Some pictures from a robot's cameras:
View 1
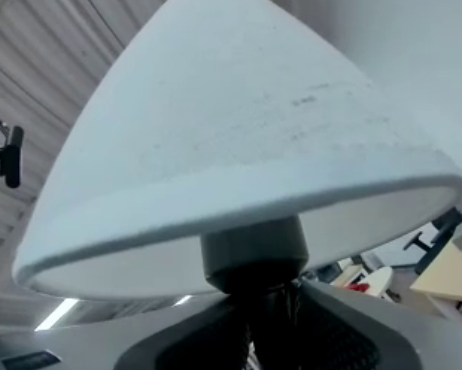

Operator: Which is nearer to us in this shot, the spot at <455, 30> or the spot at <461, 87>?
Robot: spot at <455, 30>
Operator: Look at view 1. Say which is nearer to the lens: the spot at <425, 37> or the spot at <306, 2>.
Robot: spot at <425, 37>
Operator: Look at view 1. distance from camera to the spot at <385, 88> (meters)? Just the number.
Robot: 1.5
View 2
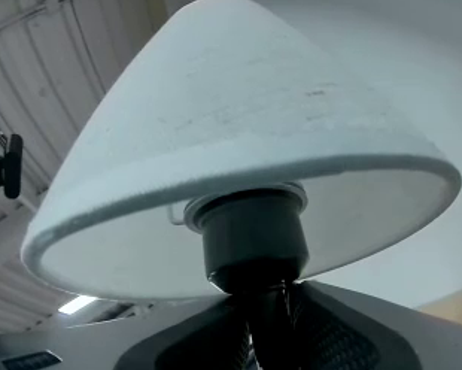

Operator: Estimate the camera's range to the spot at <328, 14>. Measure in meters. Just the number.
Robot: 0.5
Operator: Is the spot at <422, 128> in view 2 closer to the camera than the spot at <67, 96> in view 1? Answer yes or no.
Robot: Yes
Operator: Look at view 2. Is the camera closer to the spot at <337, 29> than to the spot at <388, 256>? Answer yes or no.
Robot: Yes
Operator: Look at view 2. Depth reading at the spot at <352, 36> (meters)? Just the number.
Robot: 0.5
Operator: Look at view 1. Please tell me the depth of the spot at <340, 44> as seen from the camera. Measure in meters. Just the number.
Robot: 1.6
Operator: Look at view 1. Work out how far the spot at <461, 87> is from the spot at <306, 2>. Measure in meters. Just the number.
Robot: 1.4
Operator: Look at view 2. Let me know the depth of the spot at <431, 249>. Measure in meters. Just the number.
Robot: 0.6
